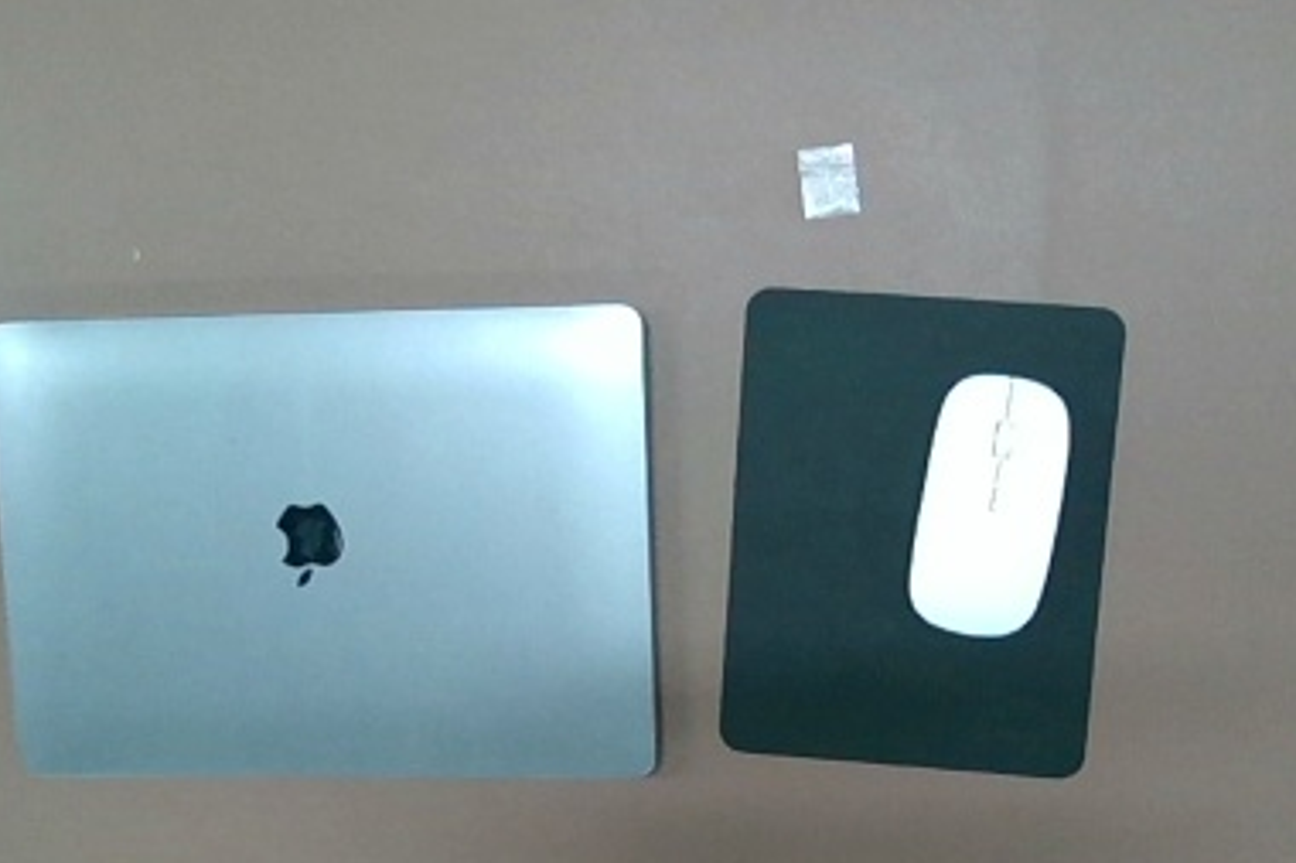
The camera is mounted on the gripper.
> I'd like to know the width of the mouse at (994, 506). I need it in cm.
6.1
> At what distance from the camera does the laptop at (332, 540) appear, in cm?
59.9
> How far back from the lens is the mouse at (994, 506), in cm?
58.2
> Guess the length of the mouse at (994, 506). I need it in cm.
11.4
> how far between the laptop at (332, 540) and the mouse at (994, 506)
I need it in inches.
11.7
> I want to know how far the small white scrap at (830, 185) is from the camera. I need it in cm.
57.2
